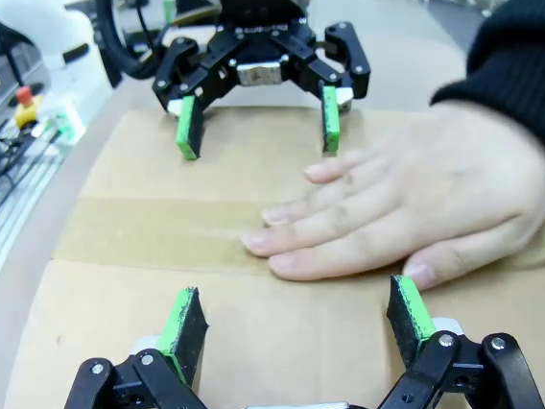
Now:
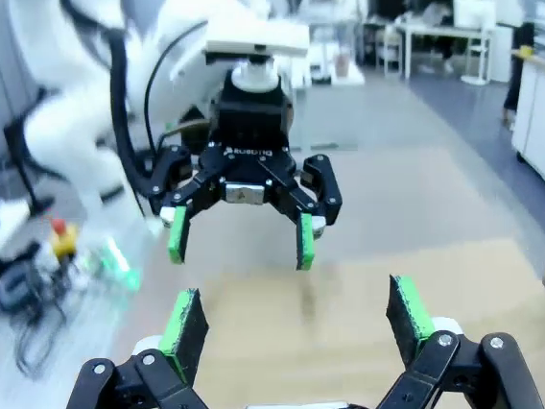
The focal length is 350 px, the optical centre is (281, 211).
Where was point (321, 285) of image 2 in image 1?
[266, 127]
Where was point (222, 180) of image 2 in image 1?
moved
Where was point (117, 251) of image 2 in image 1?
[76, 115]
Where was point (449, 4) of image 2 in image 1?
out of view
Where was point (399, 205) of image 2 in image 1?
[392, 87]
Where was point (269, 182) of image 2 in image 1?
moved
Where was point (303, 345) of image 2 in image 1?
[222, 193]
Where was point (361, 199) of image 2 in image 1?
hidden
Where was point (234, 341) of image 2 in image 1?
[136, 181]
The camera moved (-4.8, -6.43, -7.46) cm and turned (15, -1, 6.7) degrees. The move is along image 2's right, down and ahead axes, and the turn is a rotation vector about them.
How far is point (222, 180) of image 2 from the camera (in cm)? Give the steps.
Same point in image 1: it moved, so can't triangulate
Depth ≈ 26.9 cm
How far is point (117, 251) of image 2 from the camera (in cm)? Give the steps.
Same point in image 1: (76, 115)
Lens distortion: too large to triangulate
Depth ≈ 66.6 cm
